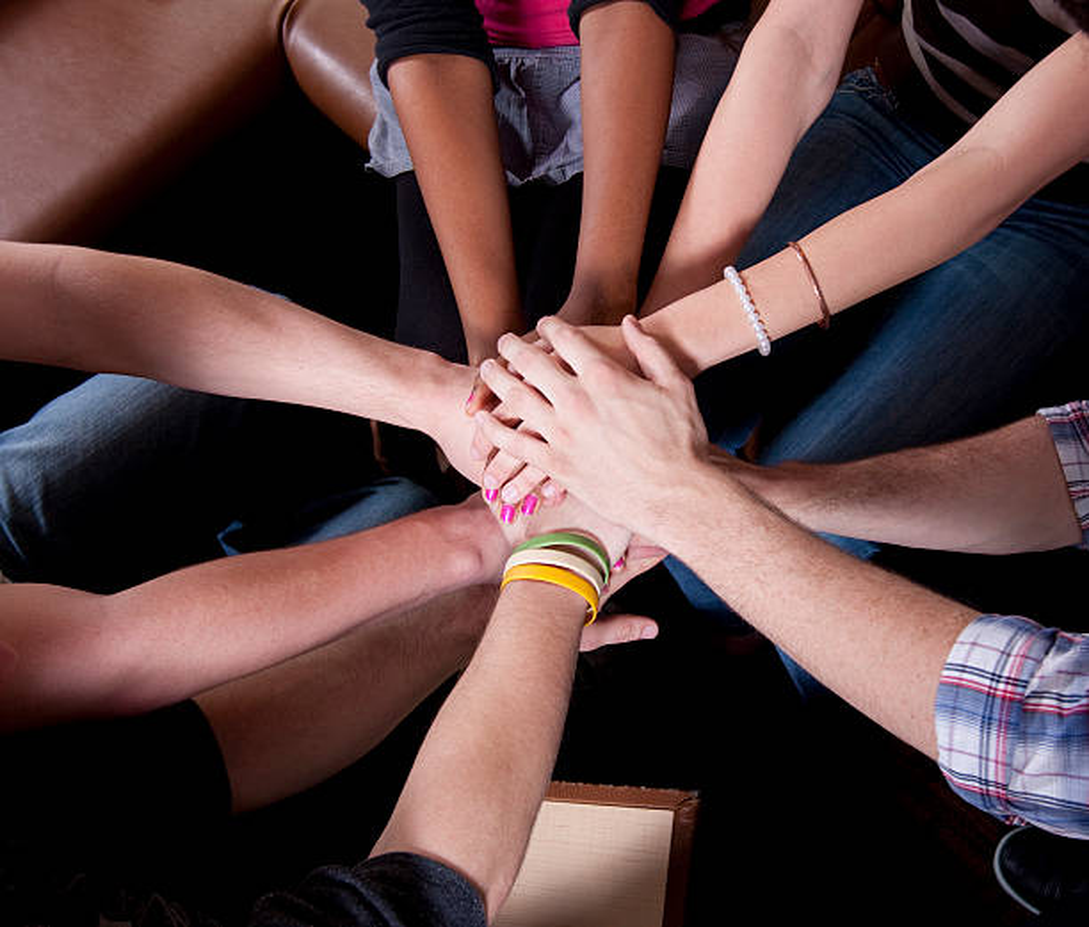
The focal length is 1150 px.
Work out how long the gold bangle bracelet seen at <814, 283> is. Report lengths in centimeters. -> 6.2 cm end to end.
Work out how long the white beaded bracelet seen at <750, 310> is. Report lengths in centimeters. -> 6.4 cm end to end.
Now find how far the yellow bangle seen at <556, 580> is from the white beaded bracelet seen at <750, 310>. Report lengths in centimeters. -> I'd say 22.8 cm.
